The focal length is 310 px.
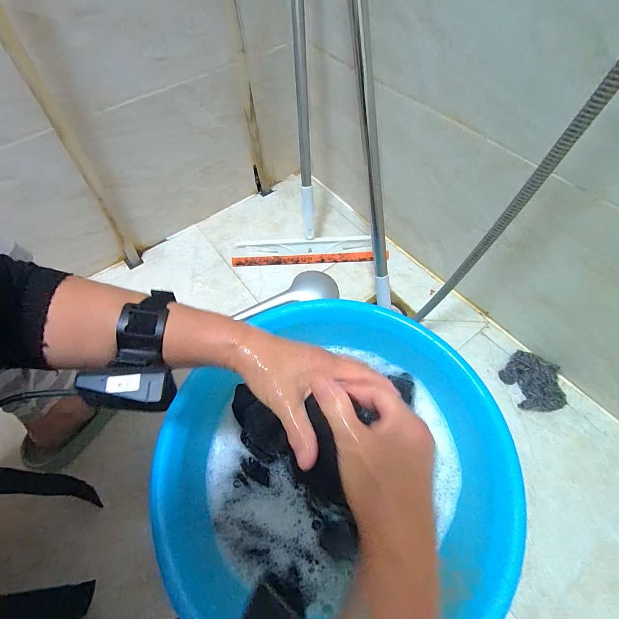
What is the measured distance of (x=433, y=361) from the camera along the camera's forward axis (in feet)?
1.433

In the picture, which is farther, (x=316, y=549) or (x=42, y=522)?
(x=42, y=522)

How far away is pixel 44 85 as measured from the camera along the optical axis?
43.3 cm

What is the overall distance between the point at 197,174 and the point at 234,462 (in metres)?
0.567

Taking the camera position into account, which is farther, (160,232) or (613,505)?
(160,232)

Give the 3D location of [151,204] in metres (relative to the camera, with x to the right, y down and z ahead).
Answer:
(-0.330, -0.218, 0.653)

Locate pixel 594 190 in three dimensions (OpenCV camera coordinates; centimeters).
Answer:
(34.5, -14.4, 38.1)

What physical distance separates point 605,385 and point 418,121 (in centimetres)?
51.0

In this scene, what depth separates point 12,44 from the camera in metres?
0.386

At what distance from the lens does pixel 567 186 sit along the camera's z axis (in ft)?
1.289

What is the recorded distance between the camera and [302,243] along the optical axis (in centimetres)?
66.4

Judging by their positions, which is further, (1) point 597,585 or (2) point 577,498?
(2) point 577,498

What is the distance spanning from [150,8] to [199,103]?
14.8cm

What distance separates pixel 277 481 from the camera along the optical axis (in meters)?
0.418

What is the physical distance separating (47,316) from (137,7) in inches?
17.87

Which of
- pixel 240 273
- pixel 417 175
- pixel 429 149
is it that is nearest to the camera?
pixel 429 149

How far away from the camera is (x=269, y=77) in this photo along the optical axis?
0.625 meters

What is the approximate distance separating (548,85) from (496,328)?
0.388 m

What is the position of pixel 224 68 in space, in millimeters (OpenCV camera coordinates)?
(-153, -436, 571)

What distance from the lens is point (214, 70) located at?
0.563m

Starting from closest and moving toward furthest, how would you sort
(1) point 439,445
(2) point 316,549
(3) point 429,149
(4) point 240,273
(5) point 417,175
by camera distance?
(2) point 316,549 → (1) point 439,445 → (3) point 429,149 → (5) point 417,175 → (4) point 240,273

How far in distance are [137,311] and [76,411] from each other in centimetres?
31.8

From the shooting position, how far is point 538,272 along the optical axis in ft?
1.602
